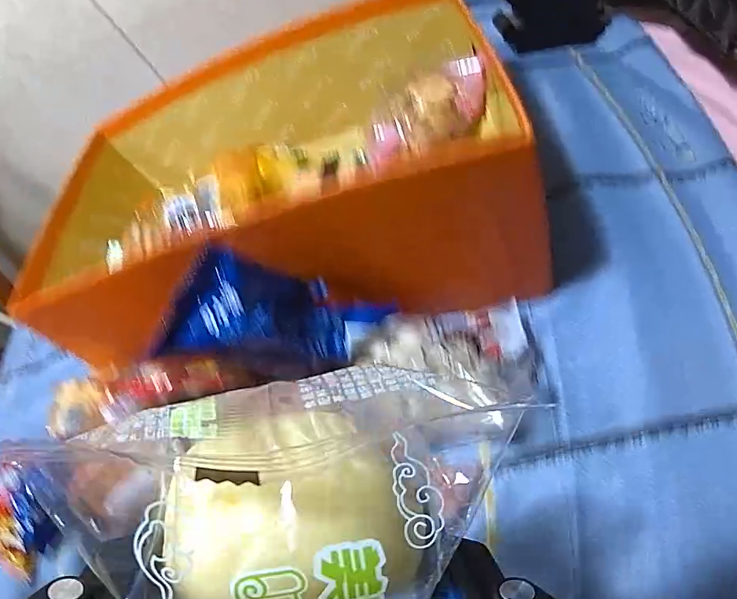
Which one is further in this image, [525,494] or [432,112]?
[432,112]

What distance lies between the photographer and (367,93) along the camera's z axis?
0.376 meters

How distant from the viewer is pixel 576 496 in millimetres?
197

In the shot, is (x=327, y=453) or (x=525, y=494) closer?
(x=327, y=453)

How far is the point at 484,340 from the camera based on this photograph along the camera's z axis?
0.781ft

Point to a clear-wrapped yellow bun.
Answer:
(284, 546)

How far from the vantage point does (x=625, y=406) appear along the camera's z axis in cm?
21.1

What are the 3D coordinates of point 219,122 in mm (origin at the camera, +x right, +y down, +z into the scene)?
(-124, -160, 392)

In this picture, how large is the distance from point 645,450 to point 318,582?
7.50 inches

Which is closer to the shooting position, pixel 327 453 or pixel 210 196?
pixel 327 453

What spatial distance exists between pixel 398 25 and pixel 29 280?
33.0 cm

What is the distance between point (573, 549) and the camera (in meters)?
0.184

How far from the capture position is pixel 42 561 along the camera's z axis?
27.1cm

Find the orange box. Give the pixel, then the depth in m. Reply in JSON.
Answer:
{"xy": [370, 247], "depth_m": 0.218}

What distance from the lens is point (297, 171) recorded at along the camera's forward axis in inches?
12.78

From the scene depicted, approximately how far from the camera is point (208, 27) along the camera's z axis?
450mm

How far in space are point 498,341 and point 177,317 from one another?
0.505ft

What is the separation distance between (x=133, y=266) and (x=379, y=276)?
0.402 feet

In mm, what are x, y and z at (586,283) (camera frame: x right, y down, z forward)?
(123, -13, 254)
